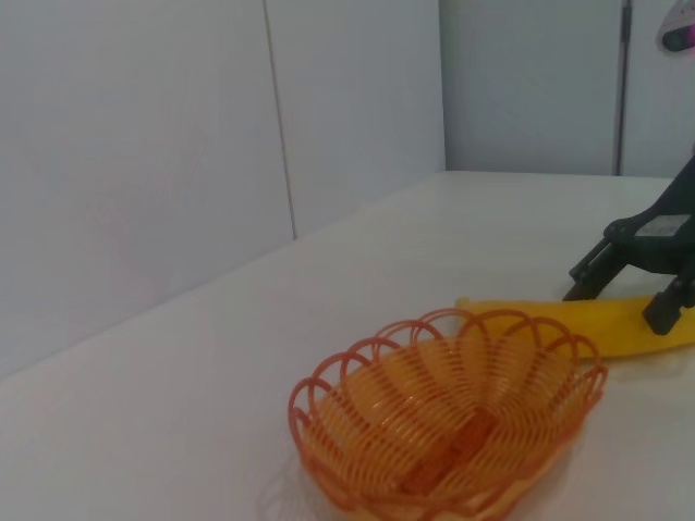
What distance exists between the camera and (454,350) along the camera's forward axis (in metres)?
0.381

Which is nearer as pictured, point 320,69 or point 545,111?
point 320,69

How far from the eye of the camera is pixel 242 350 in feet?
1.585

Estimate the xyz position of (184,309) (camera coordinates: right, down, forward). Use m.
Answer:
(-0.140, 0.042, 0.570)

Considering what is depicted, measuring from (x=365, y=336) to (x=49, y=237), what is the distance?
244mm

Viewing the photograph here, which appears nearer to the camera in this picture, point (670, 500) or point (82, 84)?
point (670, 500)

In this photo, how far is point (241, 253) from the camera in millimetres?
658

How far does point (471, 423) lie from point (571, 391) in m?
0.053

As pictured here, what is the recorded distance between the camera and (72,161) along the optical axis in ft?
1.632

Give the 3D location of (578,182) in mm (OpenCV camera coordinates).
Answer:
(291, -99, 843)

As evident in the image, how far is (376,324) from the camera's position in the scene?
503 mm

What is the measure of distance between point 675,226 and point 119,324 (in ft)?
1.385

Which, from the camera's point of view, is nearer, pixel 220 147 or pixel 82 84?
pixel 82 84

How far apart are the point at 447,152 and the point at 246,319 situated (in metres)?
0.536

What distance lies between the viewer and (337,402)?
345 millimetres

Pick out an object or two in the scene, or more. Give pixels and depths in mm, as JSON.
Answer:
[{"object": "basket", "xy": [451, 430], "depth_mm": 343}, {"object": "banana", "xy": [586, 325], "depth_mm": 413}]

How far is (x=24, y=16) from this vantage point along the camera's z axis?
0.454 meters

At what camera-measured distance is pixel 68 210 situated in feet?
1.643
